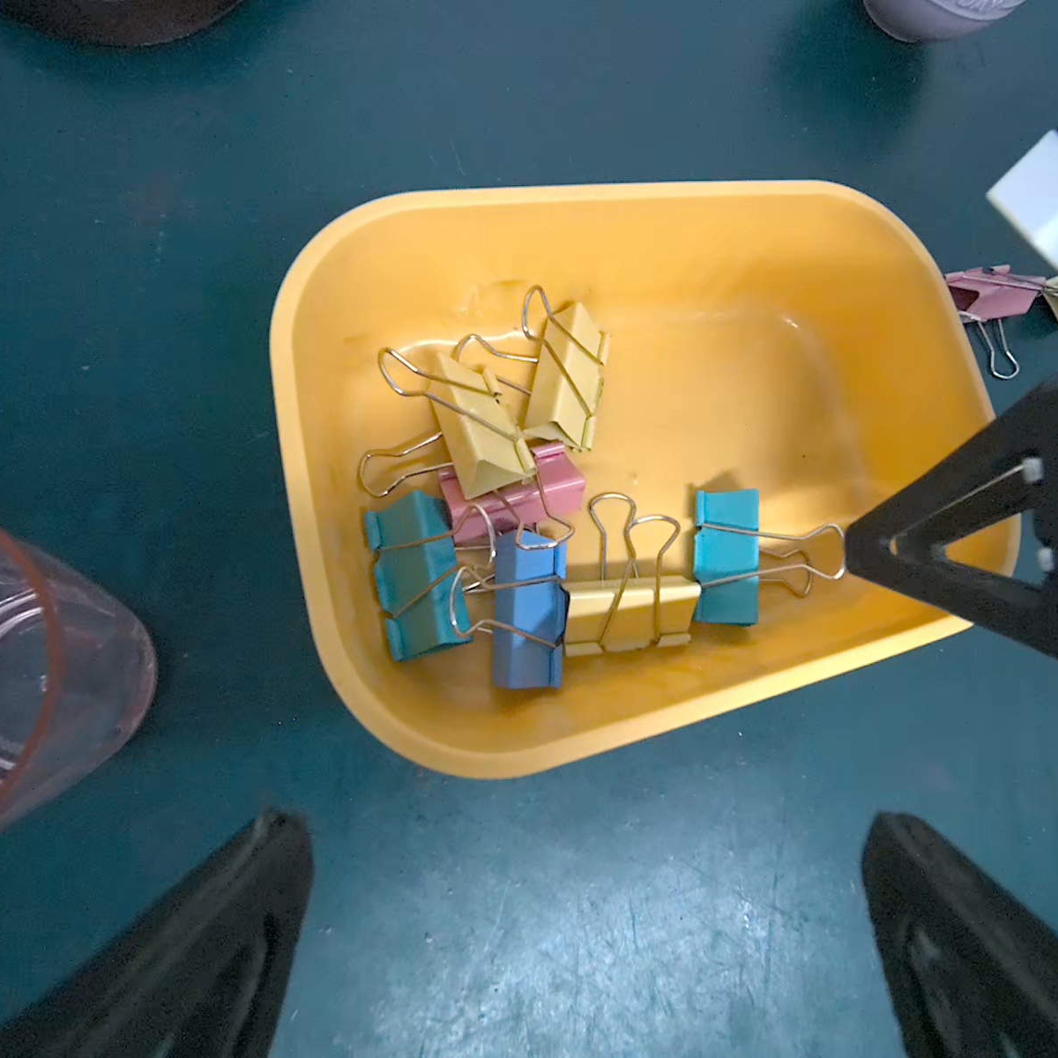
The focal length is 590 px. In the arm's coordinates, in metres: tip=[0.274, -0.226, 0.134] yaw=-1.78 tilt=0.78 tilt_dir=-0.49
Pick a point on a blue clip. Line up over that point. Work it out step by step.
Blue clip: pixel (412, 541)
Spot straight below the gripper: (524, 790)
Error right in the image: about -0.034 m
Error up in the image: about 0.068 m
Image right, in the arm's axes = (cos(yaw), sin(yaw)) = (cos(-1.78), sin(-1.78)) = (-0.208, -0.978)
Image up, in the arm's axes = (-sin(yaw), cos(yaw)) = (0.978, -0.208)
Move = error right * image right + error up * image up = -0.034 * (-0.208, -0.978) + 0.068 * (0.978, -0.208) = (0.074, 0.019) m
New position = tip + move = (0.274, -0.226) + (0.074, 0.019) = (0.348, -0.207) m
Length of the move = sqrt(0.074^2 + 0.019^2) = 0.076 m
Lined up before the move (within 0.02 m)? 0.076 >= 0.02, so no
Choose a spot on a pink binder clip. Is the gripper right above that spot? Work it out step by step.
Pink binder clip: pixel (529, 501)
Spot straight below the gripper: (524, 790)
Error right in the image: about 0.006 m
Error up in the image: about 0.085 m
Image right, in the arm's axes = (cos(yaw), sin(yaw)) = (cos(-1.78), sin(-1.78)) = (-0.208, -0.978)
Image up, in the arm's axes = (-sin(yaw), cos(yaw)) = (0.978, -0.208)
Move = error right * image right + error up * image up = 0.006 * (-0.208, -0.978) + 0.085 * (0.978, -0.208) = (0.082, -0.024) m
New position = tip + move = (0.274, -0.226) + (0.082, -0.024) = (0.356, -0.250) m
Length of the move = sqrt(0.082^2 + (-0.024)^2) = 0.085 m
Lined up (within 0.02 m)? 0.085 >= 0.02, so no
